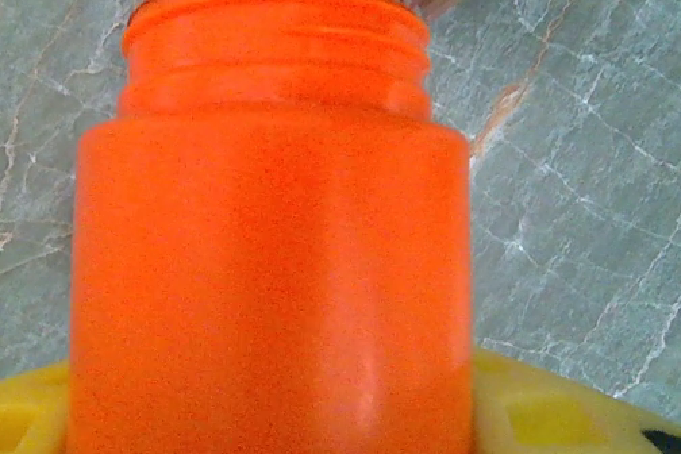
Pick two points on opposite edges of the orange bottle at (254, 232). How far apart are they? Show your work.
Actual size: about 4.8 cm
Edge pixels: (76, 232), (469, 232)
Size in pixels = 469 - 76 = 393 px
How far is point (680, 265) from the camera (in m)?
0.148
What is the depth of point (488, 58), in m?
0.126
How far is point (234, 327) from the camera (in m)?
0.053
